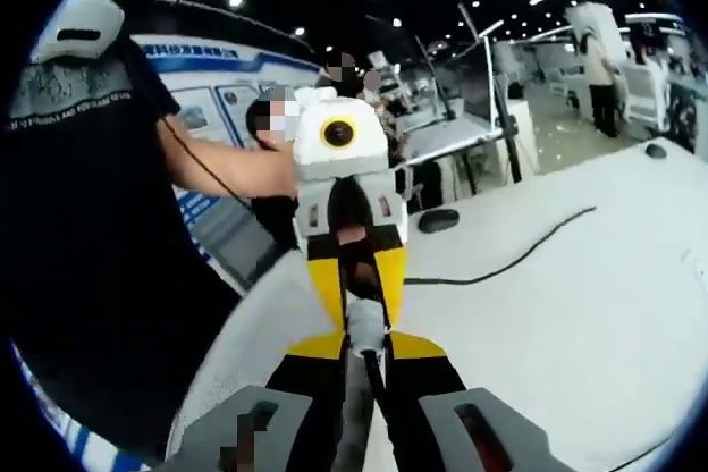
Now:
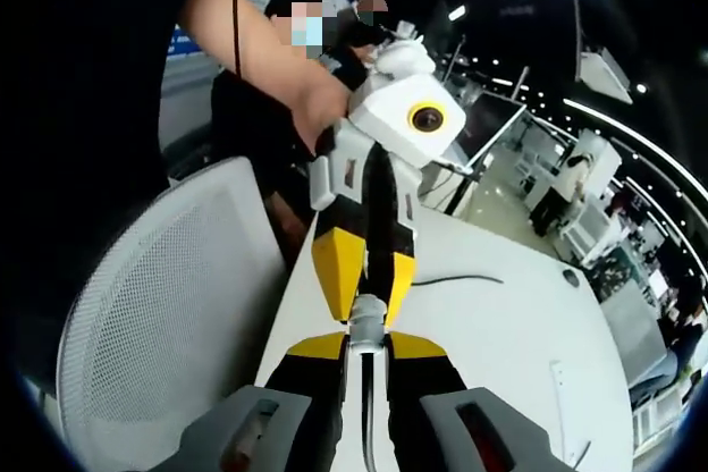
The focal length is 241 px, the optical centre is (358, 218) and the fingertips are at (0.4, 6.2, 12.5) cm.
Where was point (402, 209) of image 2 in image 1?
[377, 212]
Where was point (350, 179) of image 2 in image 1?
[314, 220]
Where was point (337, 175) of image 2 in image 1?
[303, 224]
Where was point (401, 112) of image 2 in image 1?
[319, 146]
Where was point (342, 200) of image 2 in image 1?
[312, 239]
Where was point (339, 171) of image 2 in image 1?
[304, 220]
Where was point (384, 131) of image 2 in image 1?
[324, 167]
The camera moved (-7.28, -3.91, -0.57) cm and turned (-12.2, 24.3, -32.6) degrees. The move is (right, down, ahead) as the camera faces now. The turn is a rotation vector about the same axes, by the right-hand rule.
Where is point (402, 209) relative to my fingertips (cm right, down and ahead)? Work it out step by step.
Match in image 1: (377, 212)
Lens distortion: small
Without the rotation = (377, 212) rotated by (12.2, -24.3, 32.6) degrees = (292, 142)
Shift in x = 292 − 402 = -110 px
Pixels from centre = 292 − 358 = -66 px
Depth = (focal length × move right − pixels from centre × move ahead) / shift = (241 × (-7.28) − (-66) × (-0.57)) / (-110) = (-1754.48 − 37.62) / (-110) = -1792.1 / (-110) = 16.3 cm
Right of the camera = (x − centre x) × depth / focal length = (402 − 358) × 16.3 / 241 = 3.0 cm
Down from the camera = (y − centre y) × depth / focal length = (209 − 218) × 16.3 / 241 = -0.6 cm
From the fingertips = (right, down, depth) − fingertips = (3.0, -0.6, 16.3) − (0.4, 6.2, 12.5) = (2.6, -6.8, 3.8) cm
Between the fingers? no
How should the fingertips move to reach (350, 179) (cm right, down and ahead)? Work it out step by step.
Match in image 1: (314, 220)
Lens distortion: small
Without the rotation = (314, 220) rotated by (12.2, -24.3, 32.6) degrees = (218, 103)
Shift in x = 218 − 350 = -132 px
Pixels from centre = 218 − 358 = -140 px
Depth = (focal length × move right − pixels from centre × move ahead) / shift = (241 × (-7.28) − (-140) × (-0.57)) / (-132) = (-1754.48 − 79.8) / (-132) = -1834.28 / (-132) = 13.9 cm
Right of the camera = (x − centre x) × depth / focal length = (350 − 358) × 13.9 / 241 = -0.5 cm
Down from the camera = (y − centre y) × depth / focal length = (179 − 218) × 13.9 / 241 = -2.2 cm
From the fingertips = (right, down, depth) − fingertips = (-0.5, -2.2, 13.9) − (0.4, 6.2, 12.5) = (-0.9, -8.4, 1.4) cm
Between the fingers? no
